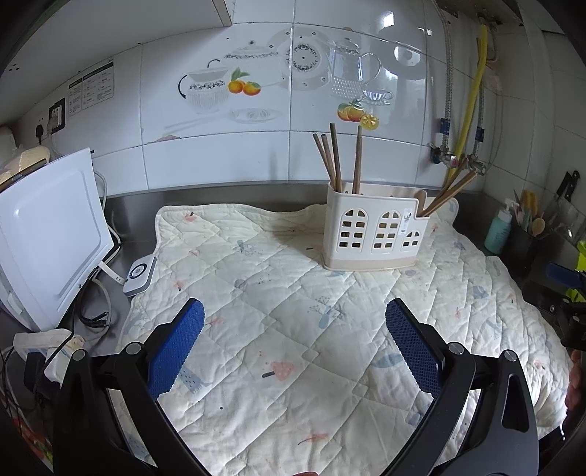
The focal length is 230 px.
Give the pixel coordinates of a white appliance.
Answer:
(48,234)

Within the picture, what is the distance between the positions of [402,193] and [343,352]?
305 mm

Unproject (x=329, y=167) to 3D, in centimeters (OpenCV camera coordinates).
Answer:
(4.8, -9.7, 30.6)

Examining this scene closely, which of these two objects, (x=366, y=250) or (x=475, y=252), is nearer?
(x=366, y=250)

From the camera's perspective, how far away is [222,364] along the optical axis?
0.226 metres

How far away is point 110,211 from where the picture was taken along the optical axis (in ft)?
1.402

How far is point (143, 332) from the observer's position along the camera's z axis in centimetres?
24.5

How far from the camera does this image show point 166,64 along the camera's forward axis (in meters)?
0.307

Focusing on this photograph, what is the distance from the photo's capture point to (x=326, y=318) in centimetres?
29.9

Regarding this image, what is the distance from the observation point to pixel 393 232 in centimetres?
36.2

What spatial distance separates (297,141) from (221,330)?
0.381m

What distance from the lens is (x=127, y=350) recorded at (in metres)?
0.059

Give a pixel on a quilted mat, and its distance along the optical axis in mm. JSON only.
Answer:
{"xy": [293, 315], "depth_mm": 303}

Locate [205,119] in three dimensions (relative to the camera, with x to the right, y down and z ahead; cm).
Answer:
(-18.2, -23.9, 38.9)

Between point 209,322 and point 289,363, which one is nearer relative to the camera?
point 289,363

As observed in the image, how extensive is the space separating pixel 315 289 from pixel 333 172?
181 mm

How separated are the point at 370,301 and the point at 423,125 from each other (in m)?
0.445

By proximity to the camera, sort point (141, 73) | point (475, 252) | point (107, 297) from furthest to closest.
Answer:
1. point (475, 252)
2. point (141, 73)
3. point (107, 297)

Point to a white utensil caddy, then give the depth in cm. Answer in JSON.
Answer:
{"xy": [374, 234], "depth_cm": 36.1}

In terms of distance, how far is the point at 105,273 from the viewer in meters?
0.341
